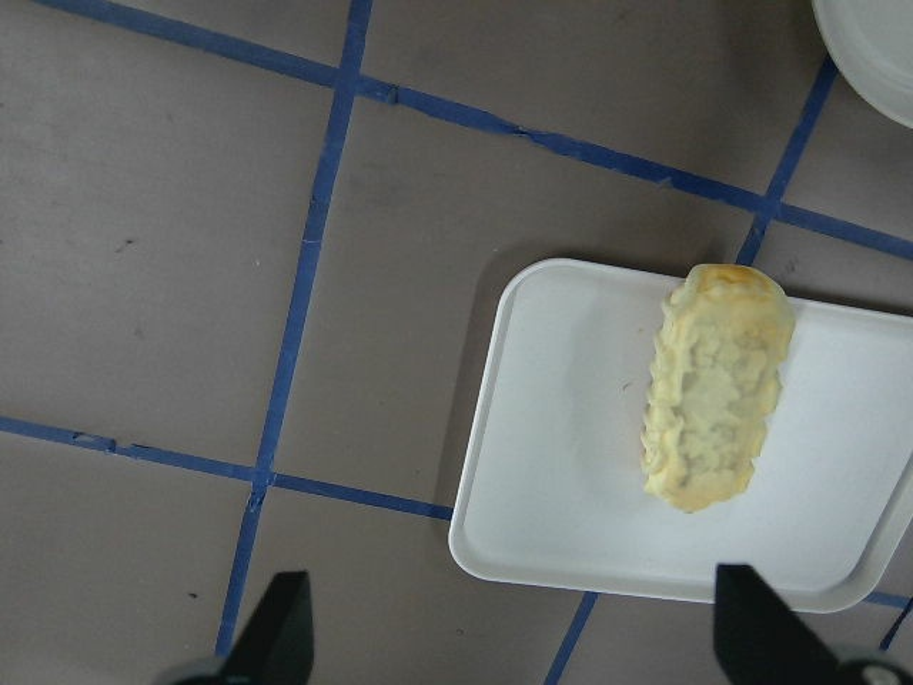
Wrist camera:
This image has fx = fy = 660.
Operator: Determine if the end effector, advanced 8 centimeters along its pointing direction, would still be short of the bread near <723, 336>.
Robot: Yep
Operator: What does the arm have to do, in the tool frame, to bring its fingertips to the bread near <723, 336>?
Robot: 4.8 inches to the right, 1.6 inches up, 7.2 inches forward
